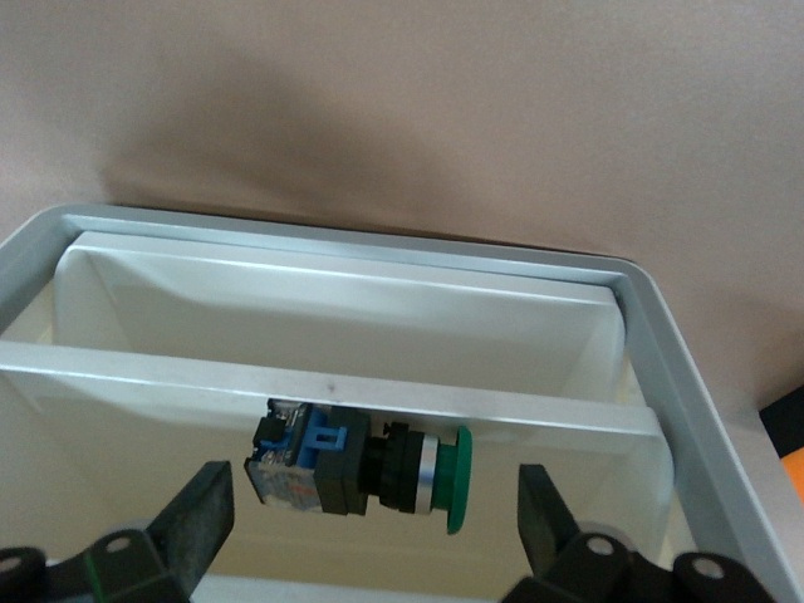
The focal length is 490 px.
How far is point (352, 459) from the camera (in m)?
0.167
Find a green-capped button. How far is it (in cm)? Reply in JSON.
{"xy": [358, 459], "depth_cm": 16.7}
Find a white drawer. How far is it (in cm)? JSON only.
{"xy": [339, 315], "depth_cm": 24.6}
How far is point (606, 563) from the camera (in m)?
0.099
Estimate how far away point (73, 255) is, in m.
0.217
